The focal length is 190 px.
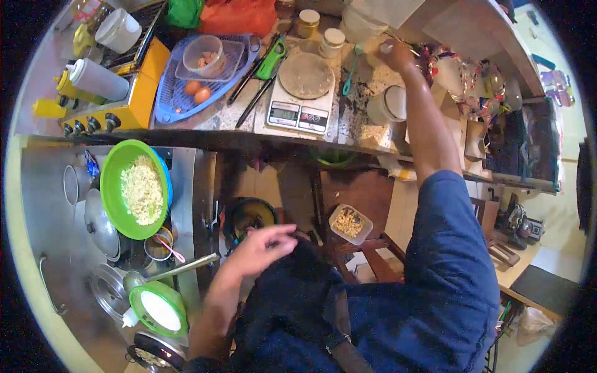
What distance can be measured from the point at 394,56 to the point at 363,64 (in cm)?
13.9

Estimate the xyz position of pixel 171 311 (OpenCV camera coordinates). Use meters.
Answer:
(-0.386, 0.383, 0.393)

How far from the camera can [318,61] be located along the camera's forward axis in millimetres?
424

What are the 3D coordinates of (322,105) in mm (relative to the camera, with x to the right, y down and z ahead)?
(59, -197, 444)

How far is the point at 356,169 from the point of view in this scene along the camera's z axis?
2.938 ft

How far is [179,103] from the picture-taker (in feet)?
1.356

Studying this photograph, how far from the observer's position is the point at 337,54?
17.76 inches

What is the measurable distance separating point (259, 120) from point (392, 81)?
42.2 cm

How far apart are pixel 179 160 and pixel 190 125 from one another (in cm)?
9.8

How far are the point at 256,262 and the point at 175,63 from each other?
521 mm

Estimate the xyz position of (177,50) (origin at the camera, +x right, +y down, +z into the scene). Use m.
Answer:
(-0.321, -0.356, 0.336)

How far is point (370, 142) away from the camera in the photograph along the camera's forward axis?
0.493 metres

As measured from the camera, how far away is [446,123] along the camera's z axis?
51.6 centimetres

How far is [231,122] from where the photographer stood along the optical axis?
0.446 m

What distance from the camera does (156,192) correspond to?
1.272 ft

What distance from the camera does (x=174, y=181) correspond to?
1.469 feet
